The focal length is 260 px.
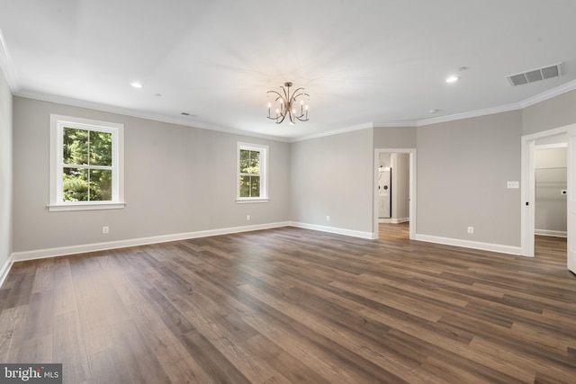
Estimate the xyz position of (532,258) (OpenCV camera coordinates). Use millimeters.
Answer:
(4138, 1128, 4324)

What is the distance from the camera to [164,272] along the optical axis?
3566 millimetres

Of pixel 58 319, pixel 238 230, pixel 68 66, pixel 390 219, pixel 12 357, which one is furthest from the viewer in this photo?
pixel 390 219

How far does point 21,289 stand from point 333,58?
448 cm

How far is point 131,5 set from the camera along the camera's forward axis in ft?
7.03

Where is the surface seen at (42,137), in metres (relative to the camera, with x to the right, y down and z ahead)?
(-4.07, -0.91, 4.23)

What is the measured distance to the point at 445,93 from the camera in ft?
13.4

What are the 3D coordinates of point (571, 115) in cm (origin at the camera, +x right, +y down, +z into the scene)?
(406, -109, 365)

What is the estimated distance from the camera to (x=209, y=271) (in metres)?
3.62

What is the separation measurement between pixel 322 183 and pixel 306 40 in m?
4.64

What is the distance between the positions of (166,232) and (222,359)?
173 inches

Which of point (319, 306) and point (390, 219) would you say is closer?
point (319, 306)

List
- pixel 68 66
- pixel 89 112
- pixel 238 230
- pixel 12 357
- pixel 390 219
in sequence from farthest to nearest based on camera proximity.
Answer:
pixel 390 219, pixel 238 230, pixel 89 112, pixel 68 66, pixel 12 357

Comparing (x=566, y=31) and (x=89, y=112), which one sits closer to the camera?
(x=566, y=31)

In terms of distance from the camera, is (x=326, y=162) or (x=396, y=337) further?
(x=326, y=162)

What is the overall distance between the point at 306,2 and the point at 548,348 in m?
3.25

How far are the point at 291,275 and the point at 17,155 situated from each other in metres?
4.68

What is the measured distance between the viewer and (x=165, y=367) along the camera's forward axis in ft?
5.45

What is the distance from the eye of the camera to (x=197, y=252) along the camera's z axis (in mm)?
4660

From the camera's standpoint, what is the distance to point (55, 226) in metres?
4.35

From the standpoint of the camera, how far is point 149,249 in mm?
4844

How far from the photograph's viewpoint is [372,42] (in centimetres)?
266

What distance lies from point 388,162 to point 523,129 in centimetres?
476
